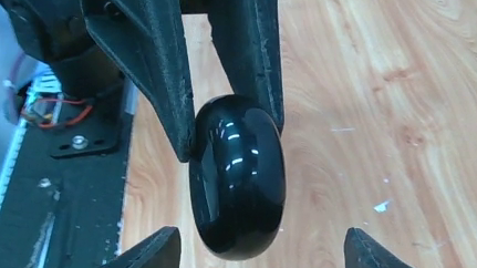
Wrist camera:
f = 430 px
Compared with the fingertips, the tiny black earbud @ (237, 167) sits off to the side by 0.4 cm left.
